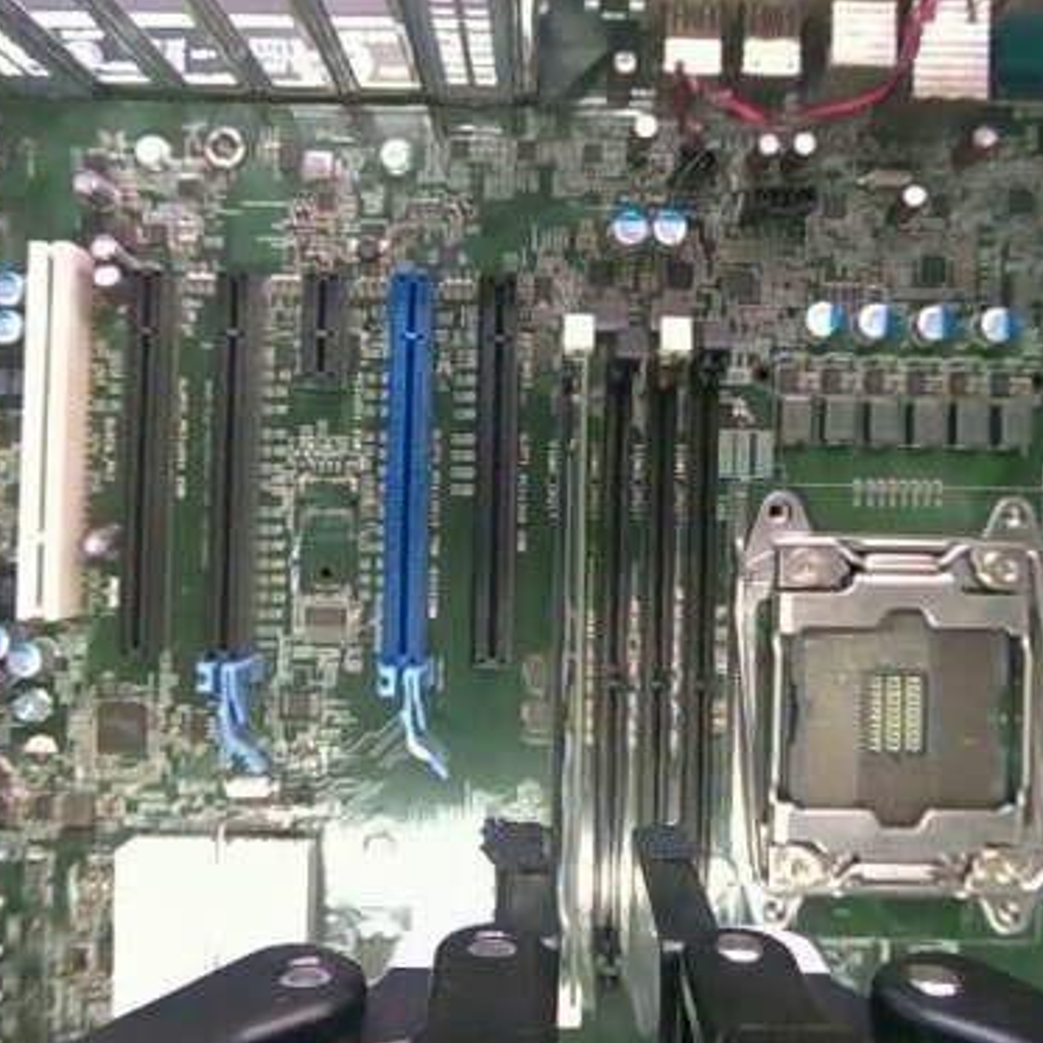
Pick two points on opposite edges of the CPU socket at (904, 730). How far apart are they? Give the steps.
Real size ≈ 8.4 cm
Endpoints: (899, 892), (912, 537)
Size in the image = √((912 − 899)² + (892 − 537)²) = 355 px
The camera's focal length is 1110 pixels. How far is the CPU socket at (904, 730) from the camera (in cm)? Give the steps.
Distance from the camera = focal length × real size ÷ size in the image = 1110 × 8.4 ÷ 355 = 26.3 cm
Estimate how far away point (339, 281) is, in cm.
26.1
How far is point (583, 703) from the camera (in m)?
0.263
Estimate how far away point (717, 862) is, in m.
0.261
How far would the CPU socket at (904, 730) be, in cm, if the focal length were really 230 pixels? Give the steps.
Distance from the camera = focal length × real size ÷ size in the image = 230 × 8.4 ÷ 355 = 5.4 cm
